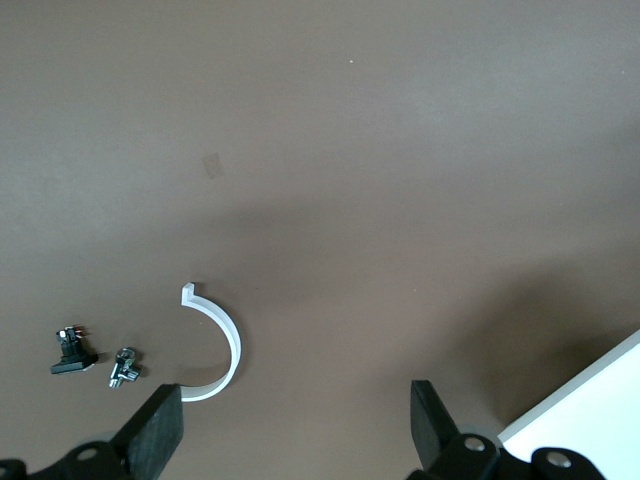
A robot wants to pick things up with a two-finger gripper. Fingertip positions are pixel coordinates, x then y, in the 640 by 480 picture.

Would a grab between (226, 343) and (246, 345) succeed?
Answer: Yes

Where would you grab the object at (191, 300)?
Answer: [[225, 343], [247, 345]]

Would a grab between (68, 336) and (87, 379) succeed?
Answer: No

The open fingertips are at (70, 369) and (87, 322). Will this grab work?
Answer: No

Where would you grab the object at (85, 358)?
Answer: [[56, 356], [97, 356]]

